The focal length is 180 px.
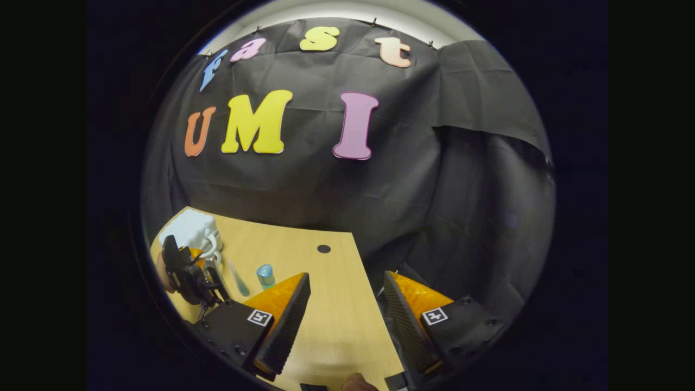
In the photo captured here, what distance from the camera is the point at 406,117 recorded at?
2.329 feet

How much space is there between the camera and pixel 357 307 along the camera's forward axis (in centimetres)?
42.1

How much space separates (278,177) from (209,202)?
1.505 ft

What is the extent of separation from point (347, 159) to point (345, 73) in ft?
1.584

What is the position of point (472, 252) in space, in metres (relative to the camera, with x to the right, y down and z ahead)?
(0.573, 0.287, 0.612)

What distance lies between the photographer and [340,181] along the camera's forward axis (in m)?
0.765

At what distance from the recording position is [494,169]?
1.726 ft

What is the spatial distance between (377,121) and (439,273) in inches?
37.22

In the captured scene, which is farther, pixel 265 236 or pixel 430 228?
pixel 430 228

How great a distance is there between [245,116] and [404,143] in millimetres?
759

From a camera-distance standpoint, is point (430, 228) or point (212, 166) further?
point (430, 228)

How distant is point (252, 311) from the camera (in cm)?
6.3

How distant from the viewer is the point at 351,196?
803 mm

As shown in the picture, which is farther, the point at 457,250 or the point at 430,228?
the point at 430,228

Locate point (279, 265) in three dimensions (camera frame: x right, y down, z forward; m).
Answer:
(-0.254, 0.274, 0.535)

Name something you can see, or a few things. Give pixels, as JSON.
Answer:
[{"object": "suitcase", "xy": [190, 231]}]

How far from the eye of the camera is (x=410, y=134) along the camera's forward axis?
74.3 cm

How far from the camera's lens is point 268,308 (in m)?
0.076
